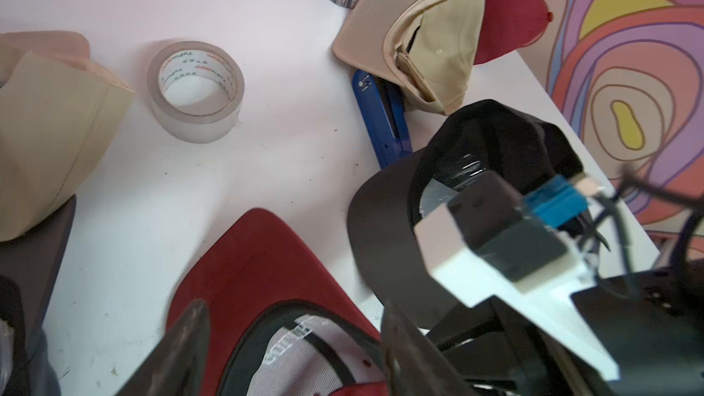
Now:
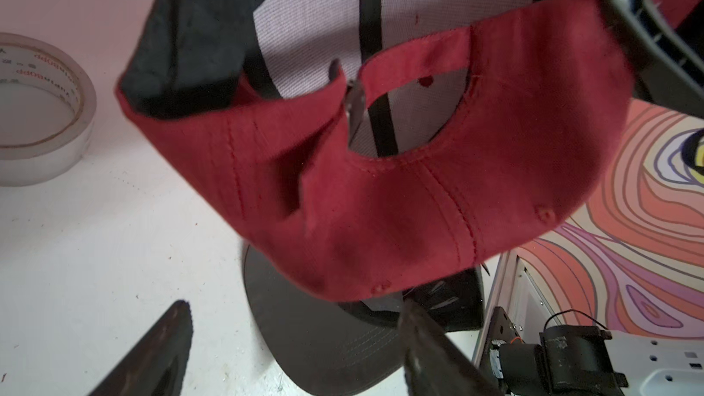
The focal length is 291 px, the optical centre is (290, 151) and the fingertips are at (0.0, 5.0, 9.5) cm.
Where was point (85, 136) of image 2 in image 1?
[237, 110]
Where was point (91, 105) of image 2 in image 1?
[241, 87]
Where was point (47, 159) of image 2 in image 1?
[216, 125]
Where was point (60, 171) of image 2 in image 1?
[222, 134]
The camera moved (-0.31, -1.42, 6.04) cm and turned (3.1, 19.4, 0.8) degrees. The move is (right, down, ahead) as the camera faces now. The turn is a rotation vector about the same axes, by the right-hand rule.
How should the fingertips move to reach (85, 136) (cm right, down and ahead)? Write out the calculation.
Match in image 1: (237, 110)
Lens distortion: small
Corrected for the turn = (237, 110) rotated by (-3.1, -19.4, -0.8) degrees = (124, 123)
Shift in x = 124 - 85 = 39 px
Pixels from centre = 124 - 290 = -166 px
Depth = (focal length · move right - pixels from centre · move ahead) / shift = (291 · (-0.31) - (-166) · 6.04) / 39 = (-90.21 - (-1002.64)) / 39 = 912.43 / 39 = 23.4 cm
Right of the camera = (x - centre x) · depth / focal length = (85 - 290) · 23.4 / 291 = -16.5 cm
Down from the camera = (y - centre y) · depth / focal length = (136 - 151) · 23.4 / 291 = -1.2 cm
Offset = (right, down, depth) - fingertips = (-16.5, -1.2, 23.4) - (0.0, 5.0, 9.5) = (-16.5, -6.2, 13.9) cm
Between the fingers? no
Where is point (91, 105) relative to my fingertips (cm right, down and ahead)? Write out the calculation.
Match in image 1: (241, 87)
Lens distortion: small
Corrected for the turn = (241, 87) rotated by (-3.1, -19.4, -0.8) degrees = (129, 98)
Shift in x = 129 - 91 = 38 px
Pixels from centre = 129 - 290 = -161 px
Depth = (focal length · move right - pixels from centre · move ahead) / shift = (291 · (-0.31) - (-161) · 6.04) / 38 = (-90.21 - (-972.44)) / 38 = 882.23 / 38 = 23.2 cm
Right of the camera ≈ -15.9 cm
Down from the camera ≈ -3.5 cm
Offset = (right, down, depth) - fingertips = (-15.9, -3.5, 23.2) - (0.0, 5.0, 9.5) = (-15.9, -8.5, 13.7) cm
Between the fingers? no
